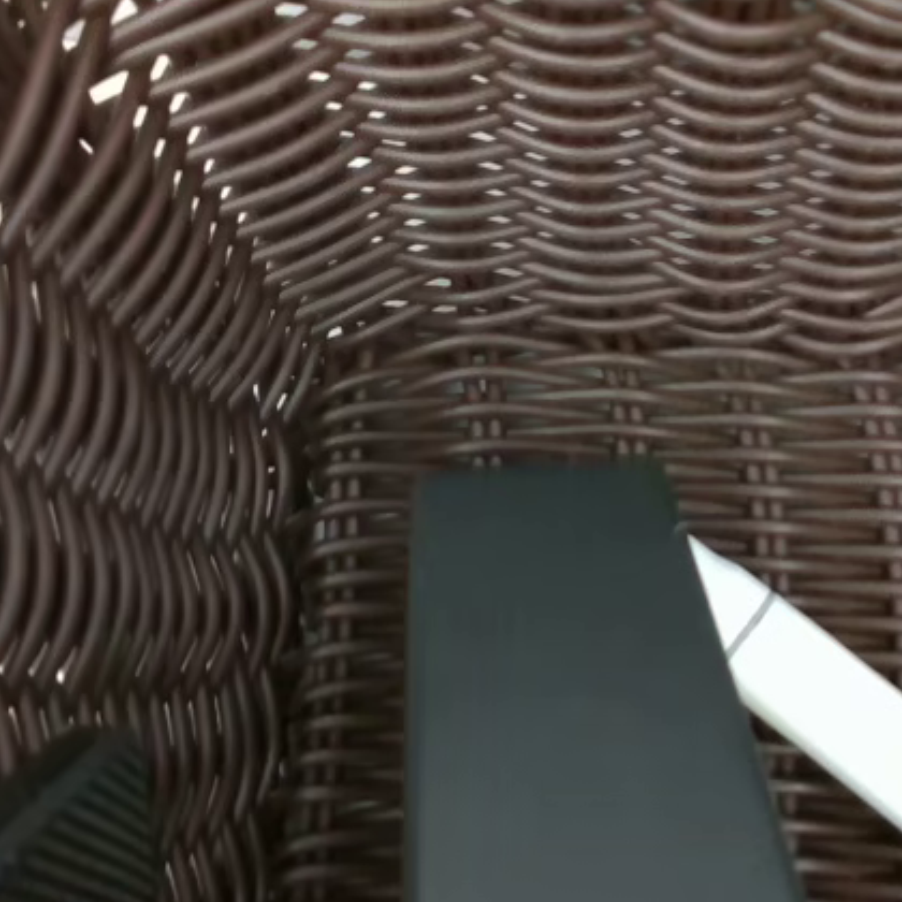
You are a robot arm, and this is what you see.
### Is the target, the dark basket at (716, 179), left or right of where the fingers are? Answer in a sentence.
To bring the tool in line with the dark basket at (716, 179), nudge it right.

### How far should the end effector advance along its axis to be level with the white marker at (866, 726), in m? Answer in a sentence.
Measured along the approach axis, the fingertips are short of the white marker at (866, 726) by 0.055 m.

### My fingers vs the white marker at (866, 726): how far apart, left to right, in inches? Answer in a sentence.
The side-to-side move that centers the gripper on the white marker at (866, 726) is 1.7 in to the right.

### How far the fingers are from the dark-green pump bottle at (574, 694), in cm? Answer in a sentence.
Measured at the fingertips, my distance to the dark-green pump bottle at (574, 694) is 0.8 cm.

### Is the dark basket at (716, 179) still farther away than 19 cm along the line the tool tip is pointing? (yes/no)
no

